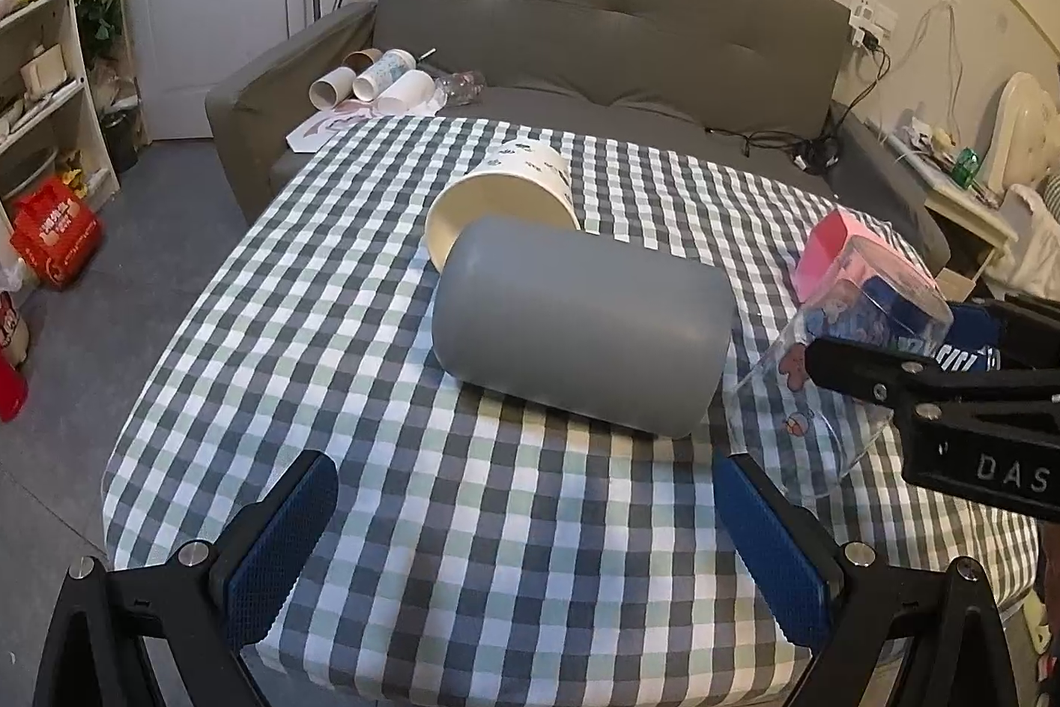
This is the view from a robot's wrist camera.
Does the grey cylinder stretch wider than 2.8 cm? yes
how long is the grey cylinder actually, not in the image 10.0 cm
